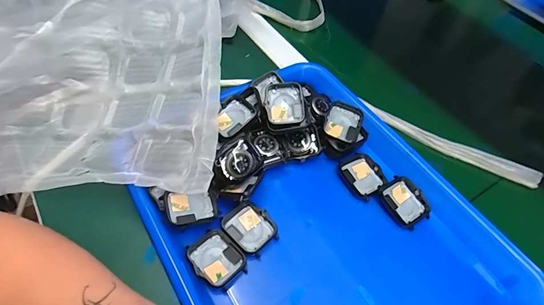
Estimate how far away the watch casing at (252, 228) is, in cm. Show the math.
Opposite edges: (224, 217), (258, 256)
Physical size ≈ 4.6 cm
Size in pixels = sqrt((258 - 224)^2 + (256 - 217)^2) = 52 px
Focal length ≈ 350 px
Depth = focal length * physical size / size in pixels = 350 * 4.6 / 52 = 31.0 cm
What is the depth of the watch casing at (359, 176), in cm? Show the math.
Opposite edges: (345, 158), (375, 192)
Physical size ≈ 4.5 cm
Size in pixels = sqrt((375 - 345)^2 + (192 - 158)^2) = 45 px
Depth = focal length * physical size / size in pixels = 350 * 4.5 / 45 = 35.0 cm
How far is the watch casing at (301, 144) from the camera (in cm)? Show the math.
Opposite edges: (283, 146), (318, 135)
Physical size ≈ 3.6 cm
Size in pixels = sqrt((318 - 283)^2 + (146 - 135)^2) = 37 px
Depth = focal length * physical size / size in pixels = 350 * 3.6 / 37 = 34.1 cm
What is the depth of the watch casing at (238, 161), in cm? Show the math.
Opposite edges: (215, 176), (254, 148)
Physical size ≈ 4.3 cm
Size in pixels = sqrt((254 - 215)^2 + (176 - 148)^2) = 48 px
Depth = focal length * physical size / size in pixels = 350 * 4.3 / 48 = 31.4 cm
